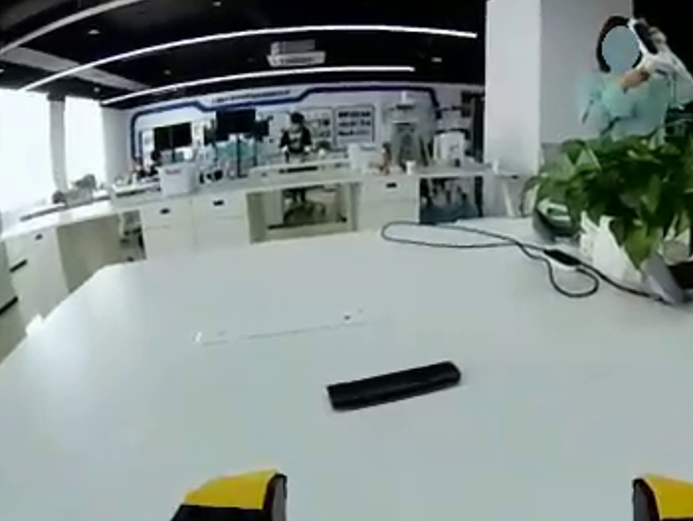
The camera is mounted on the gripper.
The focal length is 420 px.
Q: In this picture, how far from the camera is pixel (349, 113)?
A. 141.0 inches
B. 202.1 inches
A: B.
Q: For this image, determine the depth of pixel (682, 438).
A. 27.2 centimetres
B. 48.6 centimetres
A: A.
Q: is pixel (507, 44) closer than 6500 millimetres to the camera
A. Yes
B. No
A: A.
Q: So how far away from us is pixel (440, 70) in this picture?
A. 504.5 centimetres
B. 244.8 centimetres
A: A.
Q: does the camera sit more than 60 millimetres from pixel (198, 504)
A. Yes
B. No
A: A.
